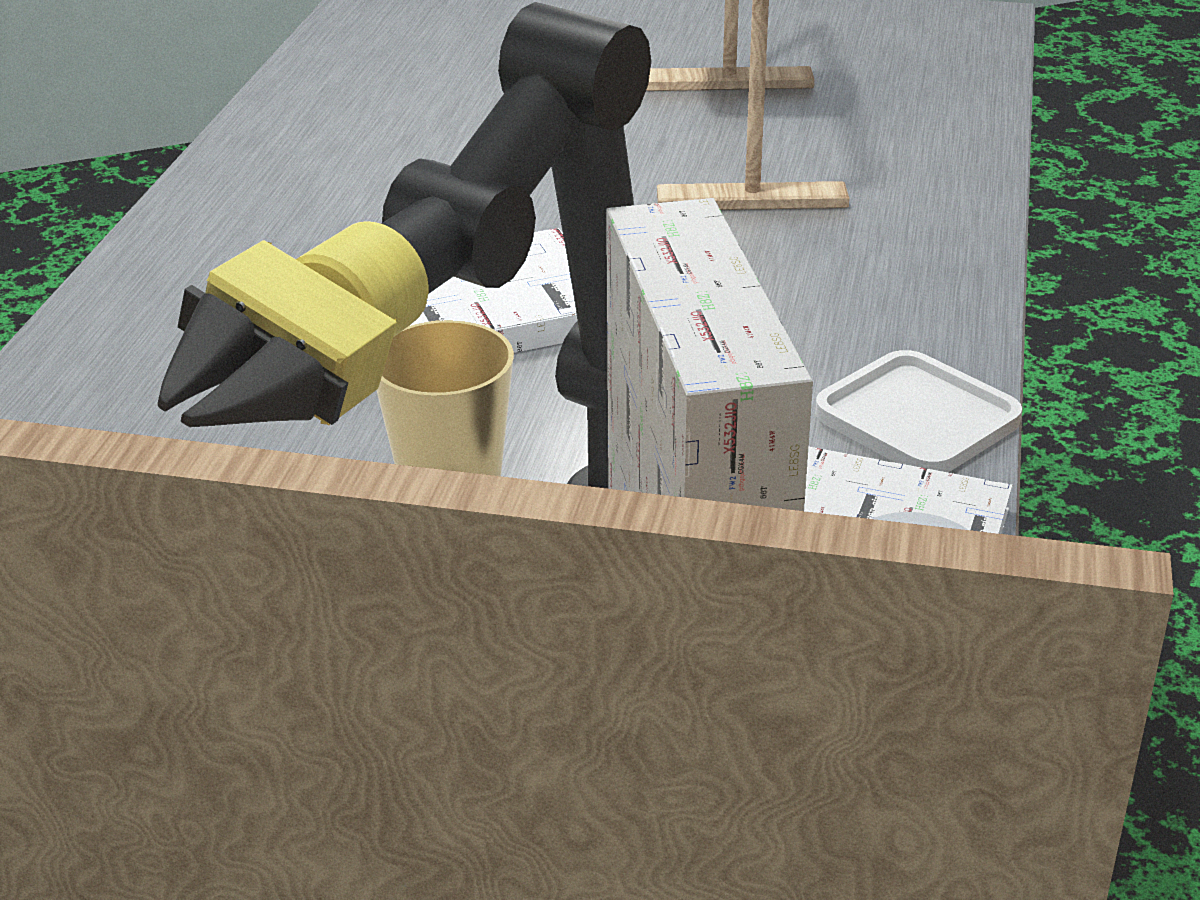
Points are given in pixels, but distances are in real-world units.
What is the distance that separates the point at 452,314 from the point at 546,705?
2.511ft

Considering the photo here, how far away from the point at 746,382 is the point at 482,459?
383mm

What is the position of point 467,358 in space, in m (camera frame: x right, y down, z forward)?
(-0.086, -0.059, 1.174)

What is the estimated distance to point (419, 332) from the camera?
1.164 metres

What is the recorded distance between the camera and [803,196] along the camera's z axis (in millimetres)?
1521

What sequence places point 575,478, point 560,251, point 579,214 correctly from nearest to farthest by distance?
point 579,214 → point 575,478 → point 560,251

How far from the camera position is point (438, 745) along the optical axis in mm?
626

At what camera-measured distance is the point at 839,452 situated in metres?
1.196

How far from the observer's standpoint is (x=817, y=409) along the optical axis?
126.2 cm

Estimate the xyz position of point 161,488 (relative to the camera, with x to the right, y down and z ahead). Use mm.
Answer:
(-141, 12, 586)

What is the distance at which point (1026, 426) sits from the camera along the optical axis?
2.746 m

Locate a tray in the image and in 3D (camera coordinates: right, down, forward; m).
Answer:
(918, 411), at (0.222, -0.027, 1.265)

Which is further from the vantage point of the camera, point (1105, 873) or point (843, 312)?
point (843, 312)

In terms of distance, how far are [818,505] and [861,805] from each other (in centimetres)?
55.6

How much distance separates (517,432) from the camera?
1.253 meters

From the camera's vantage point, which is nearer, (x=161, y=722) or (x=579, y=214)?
(x=161, y=722)

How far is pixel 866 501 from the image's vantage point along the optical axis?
1151 mm

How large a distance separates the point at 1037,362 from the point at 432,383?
189.7 centimetres
